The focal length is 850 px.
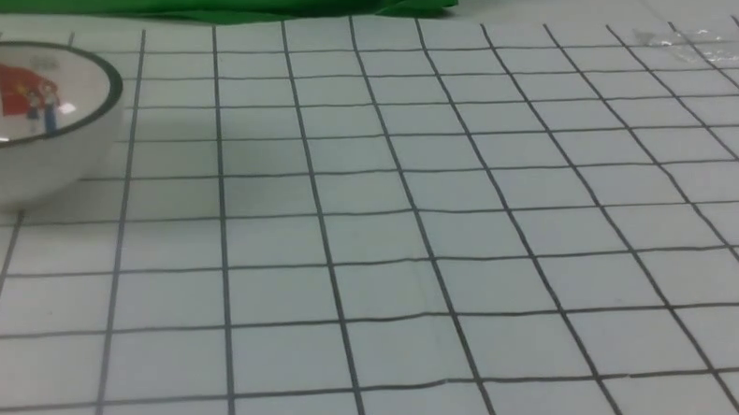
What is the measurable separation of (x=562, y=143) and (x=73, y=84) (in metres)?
0.272

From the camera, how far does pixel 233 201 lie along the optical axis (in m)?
0.426

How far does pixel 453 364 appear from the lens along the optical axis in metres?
0.337

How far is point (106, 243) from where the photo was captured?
390 mm

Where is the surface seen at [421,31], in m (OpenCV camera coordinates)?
(0.037, -0.128, 0.629)

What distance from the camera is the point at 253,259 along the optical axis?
38.8 cm

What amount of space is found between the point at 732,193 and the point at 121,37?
0.399m

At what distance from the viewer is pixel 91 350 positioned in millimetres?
330

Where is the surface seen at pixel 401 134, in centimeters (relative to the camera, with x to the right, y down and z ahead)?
(1.9, -4.2, 49.7)

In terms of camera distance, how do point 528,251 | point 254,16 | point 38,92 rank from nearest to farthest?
point 528,251, point 38,92, point 254,16

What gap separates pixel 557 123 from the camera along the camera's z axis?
20.47 inches

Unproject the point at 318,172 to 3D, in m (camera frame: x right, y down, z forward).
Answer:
(-0.027, -0.019, 0.456)

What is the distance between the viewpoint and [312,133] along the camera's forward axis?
1.610 ft

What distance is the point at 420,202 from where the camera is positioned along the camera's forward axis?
0.437 meters

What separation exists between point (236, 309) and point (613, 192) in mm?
216

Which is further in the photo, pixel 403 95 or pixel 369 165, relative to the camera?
pixel 403 95

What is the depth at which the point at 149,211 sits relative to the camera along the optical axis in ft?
1.362

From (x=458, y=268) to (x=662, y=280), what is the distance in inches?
3.66

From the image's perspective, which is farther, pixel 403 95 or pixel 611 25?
pixel 611 25

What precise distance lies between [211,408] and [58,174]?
0.139 meters

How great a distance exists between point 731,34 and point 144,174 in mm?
458

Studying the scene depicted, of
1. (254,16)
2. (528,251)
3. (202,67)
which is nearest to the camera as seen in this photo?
(528,251)

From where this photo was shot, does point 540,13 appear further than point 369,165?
Yes
